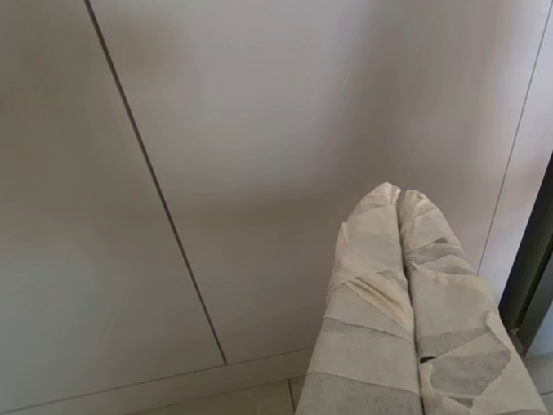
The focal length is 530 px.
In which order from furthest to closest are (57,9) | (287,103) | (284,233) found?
(284,233)
(287,103)
(57,9)

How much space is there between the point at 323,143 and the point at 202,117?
0.140 meters

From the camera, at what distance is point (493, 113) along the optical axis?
62.6cm

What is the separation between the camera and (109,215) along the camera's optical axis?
642mm

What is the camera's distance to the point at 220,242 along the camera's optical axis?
70.8 centimetres

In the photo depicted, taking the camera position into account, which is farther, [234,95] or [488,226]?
[488,226]

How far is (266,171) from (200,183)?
7.6 centimetres

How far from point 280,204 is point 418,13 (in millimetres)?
277

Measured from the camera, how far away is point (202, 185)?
0.632 m

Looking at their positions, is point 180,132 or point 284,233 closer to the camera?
point 180,132

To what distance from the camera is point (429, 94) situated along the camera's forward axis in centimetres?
59.0

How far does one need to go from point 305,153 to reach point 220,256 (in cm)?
19.6

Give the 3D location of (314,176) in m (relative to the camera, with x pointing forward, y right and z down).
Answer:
(0.651, 0.047, -0.038)

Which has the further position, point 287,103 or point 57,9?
point 287,103

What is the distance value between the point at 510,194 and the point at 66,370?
72.0cm

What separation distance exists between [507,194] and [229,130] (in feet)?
1.361

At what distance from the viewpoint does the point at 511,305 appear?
968mm

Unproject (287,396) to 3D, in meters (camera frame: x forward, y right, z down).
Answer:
(1.004, 0.021, 0.358)

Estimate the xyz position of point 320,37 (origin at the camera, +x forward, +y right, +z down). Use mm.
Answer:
(523, 43, -163)

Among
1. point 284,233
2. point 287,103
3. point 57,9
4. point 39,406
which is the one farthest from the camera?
point 39,406

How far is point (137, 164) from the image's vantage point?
0.596 m

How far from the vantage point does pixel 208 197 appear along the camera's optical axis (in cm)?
64.7

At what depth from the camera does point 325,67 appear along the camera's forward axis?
1.794 ft
